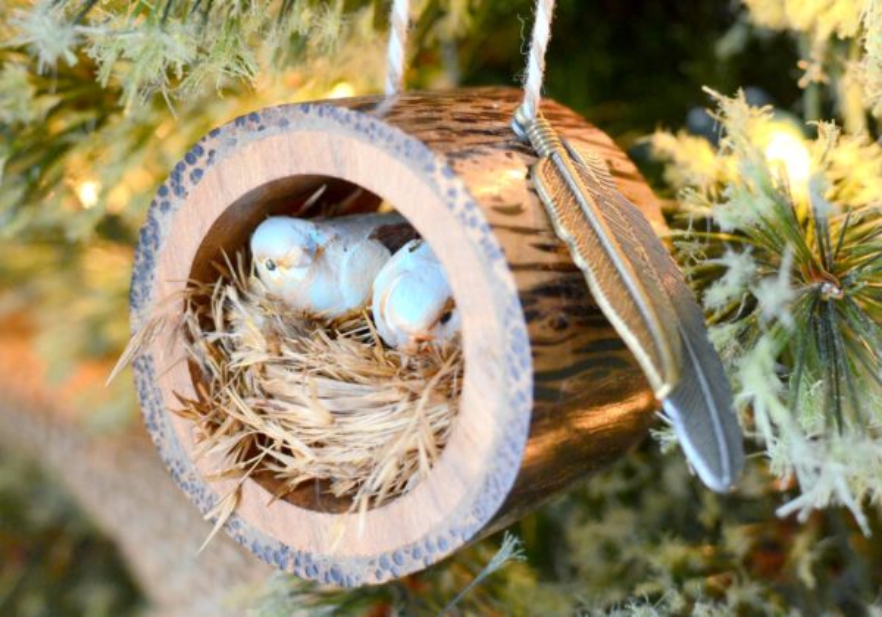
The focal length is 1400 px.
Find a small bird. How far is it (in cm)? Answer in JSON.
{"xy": [324, 260], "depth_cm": 20.4}
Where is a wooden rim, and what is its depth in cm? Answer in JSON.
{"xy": [471, 284], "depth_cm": 17.2}
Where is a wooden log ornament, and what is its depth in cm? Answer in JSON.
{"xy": [497, 287], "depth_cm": 17.0}
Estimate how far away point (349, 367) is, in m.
0.198
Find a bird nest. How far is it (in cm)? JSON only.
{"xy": [312, 397], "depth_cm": 19.4}
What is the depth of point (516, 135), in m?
0.186
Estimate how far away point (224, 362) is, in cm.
20.2
